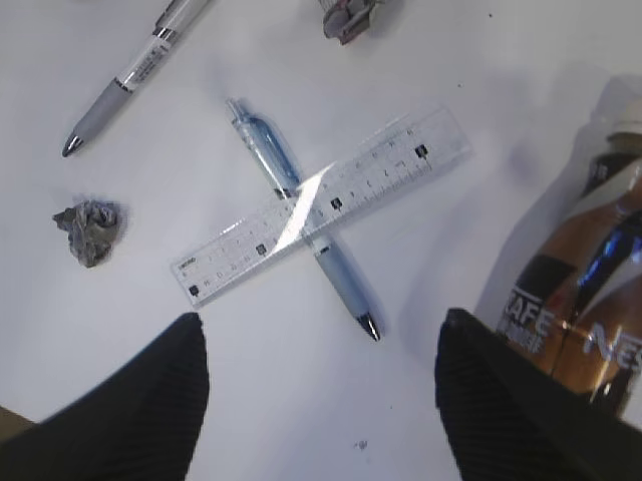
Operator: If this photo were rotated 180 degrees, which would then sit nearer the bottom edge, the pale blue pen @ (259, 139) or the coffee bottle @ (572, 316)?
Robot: the pale blue pen
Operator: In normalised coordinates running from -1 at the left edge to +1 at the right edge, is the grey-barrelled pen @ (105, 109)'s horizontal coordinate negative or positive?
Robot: negative
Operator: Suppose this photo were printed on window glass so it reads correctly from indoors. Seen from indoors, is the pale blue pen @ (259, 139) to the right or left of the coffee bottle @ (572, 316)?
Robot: left
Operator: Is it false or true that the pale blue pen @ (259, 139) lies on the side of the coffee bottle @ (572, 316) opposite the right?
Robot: true
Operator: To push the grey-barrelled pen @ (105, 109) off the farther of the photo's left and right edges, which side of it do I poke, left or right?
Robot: left
